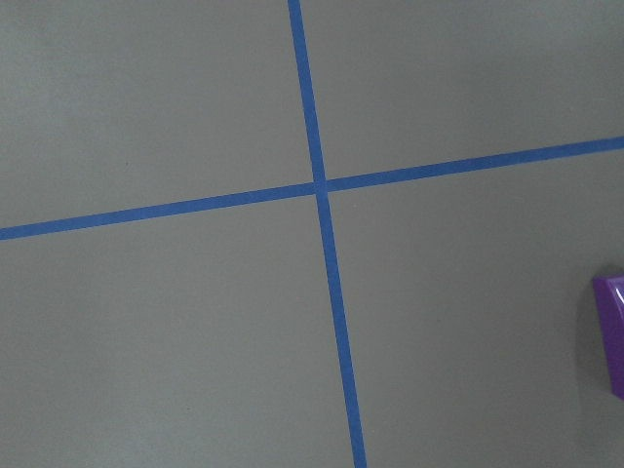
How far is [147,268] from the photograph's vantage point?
0.378 m

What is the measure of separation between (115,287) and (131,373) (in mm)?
73

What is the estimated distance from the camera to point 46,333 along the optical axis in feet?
1.251

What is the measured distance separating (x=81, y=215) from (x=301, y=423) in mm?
252

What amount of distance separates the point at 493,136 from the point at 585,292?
0.472 feet

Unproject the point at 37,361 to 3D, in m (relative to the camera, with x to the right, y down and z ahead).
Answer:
(-0.232, 0.105, 0.381)

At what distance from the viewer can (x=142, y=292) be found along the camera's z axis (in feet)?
1.239

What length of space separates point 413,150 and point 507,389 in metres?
0.205

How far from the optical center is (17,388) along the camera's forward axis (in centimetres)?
38.2

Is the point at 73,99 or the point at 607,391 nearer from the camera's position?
the point at 607,391

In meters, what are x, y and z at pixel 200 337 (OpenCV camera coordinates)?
(-0.093, 0.084, 0.375)

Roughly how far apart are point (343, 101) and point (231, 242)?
14.8 cm

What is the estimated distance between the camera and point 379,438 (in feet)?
1.200

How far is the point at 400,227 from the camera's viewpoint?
36.8cm

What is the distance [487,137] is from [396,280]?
0.136 m

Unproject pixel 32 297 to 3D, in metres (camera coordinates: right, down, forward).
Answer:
(-0.236, 0.052, 0.382)

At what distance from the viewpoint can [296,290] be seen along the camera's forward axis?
0.371 metres

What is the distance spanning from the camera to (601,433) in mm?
357

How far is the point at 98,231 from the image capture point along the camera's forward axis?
38.0 cm

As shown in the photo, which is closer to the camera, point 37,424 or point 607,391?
point 607,391
